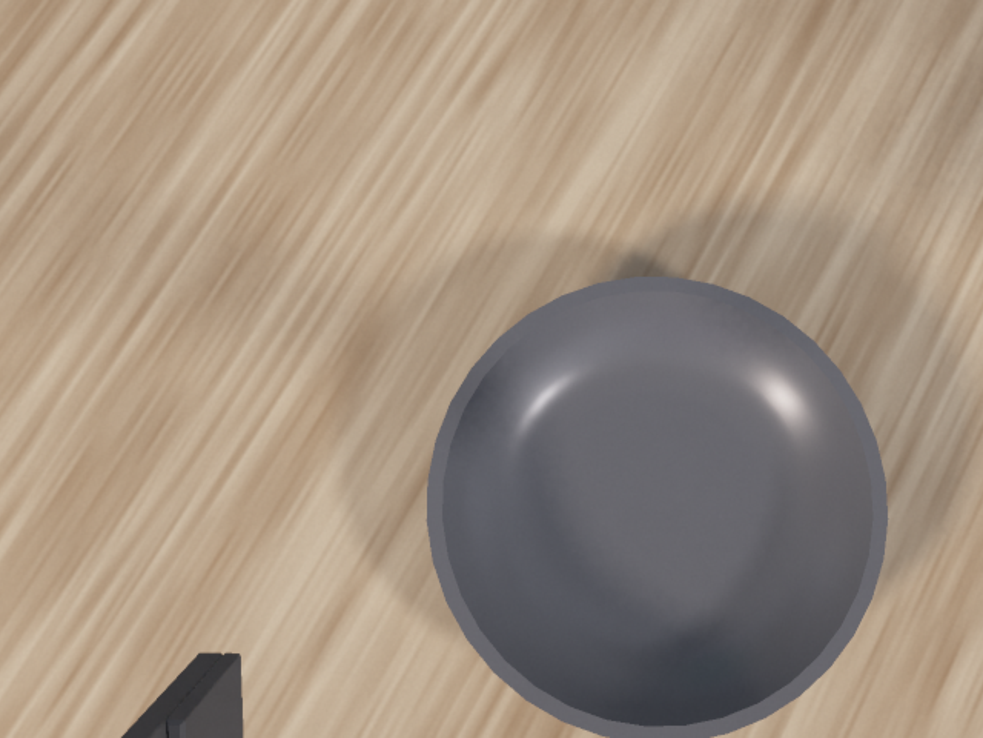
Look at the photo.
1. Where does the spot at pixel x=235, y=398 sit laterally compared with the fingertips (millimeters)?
81 millimeters to the left
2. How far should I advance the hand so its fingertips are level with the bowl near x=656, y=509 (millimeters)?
Roughly 79 millimeters
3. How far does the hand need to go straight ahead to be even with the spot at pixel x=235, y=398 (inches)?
Roughly 3.3 inches
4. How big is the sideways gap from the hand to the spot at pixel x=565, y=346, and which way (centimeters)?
1.2 centimeters to the left
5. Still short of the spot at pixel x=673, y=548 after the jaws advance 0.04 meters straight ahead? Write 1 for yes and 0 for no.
1
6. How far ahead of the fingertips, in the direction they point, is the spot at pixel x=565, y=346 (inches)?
Roughly 3.3 inches
